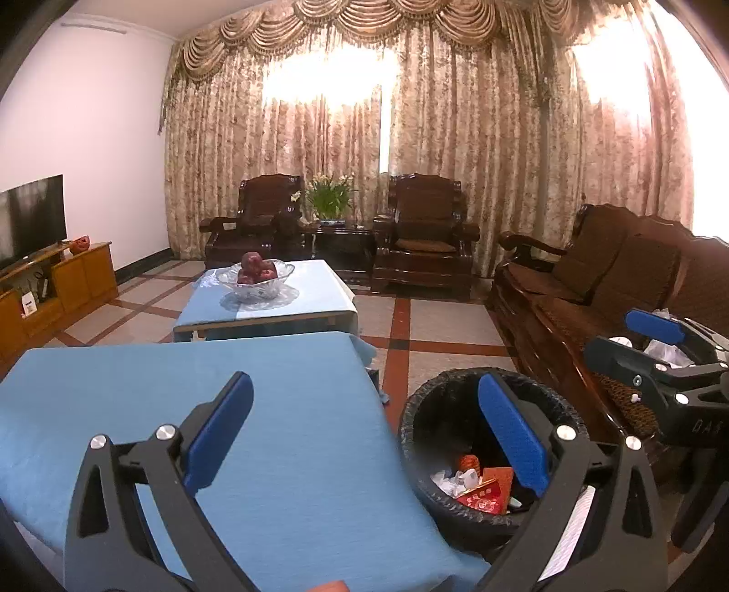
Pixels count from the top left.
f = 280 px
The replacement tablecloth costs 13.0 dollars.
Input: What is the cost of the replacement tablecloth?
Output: 13.0 dollars
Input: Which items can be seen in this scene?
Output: Tables, chairs, curtains, television, fruit bowl, plant, trash bin, sofa
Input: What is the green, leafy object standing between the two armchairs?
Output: A plant
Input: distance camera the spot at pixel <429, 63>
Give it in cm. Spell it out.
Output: two hundred ten centimetres
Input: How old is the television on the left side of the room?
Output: The photo cannot tell its age.
